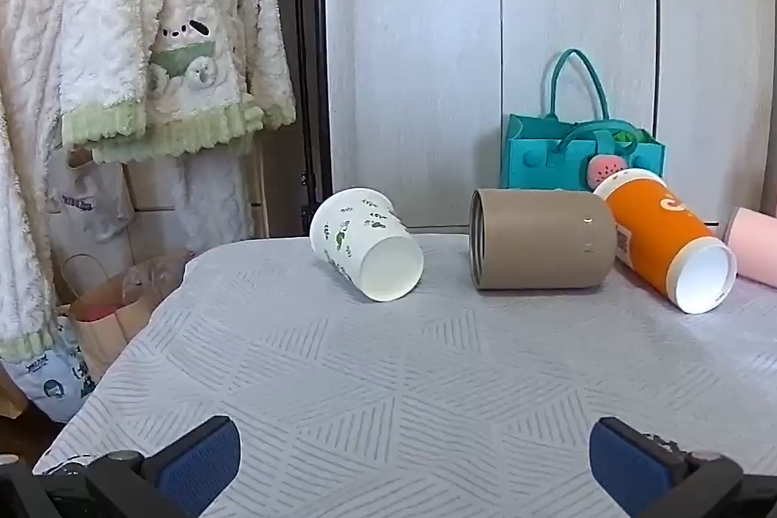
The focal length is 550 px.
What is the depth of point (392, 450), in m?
0.248
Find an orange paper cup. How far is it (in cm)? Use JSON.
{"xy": [665, 243], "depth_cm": 37.7}
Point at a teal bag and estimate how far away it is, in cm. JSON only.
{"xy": [546, 153], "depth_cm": 88.5}
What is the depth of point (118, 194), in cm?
114.6
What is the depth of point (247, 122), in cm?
78.8
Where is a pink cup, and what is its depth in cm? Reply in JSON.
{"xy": [775, 252], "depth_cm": 40.1}
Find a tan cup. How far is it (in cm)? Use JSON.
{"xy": [530, 239], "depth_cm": 37.7}
